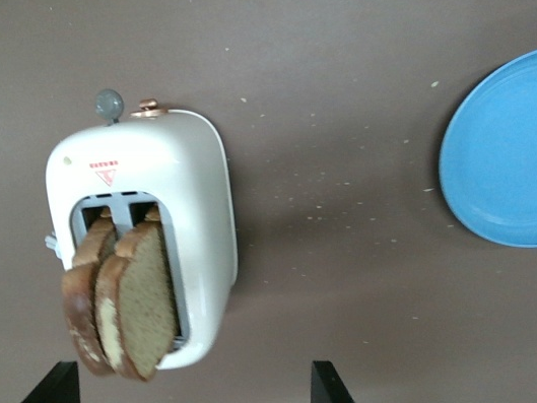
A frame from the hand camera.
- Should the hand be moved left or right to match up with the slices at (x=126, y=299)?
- Left
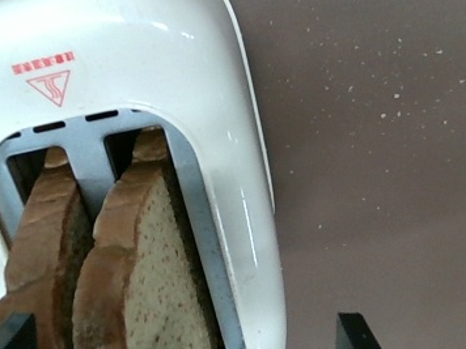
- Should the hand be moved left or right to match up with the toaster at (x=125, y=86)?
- Left
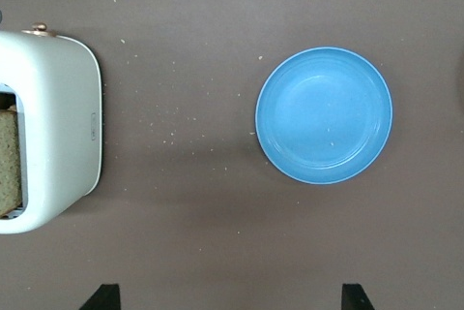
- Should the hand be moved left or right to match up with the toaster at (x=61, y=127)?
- Left
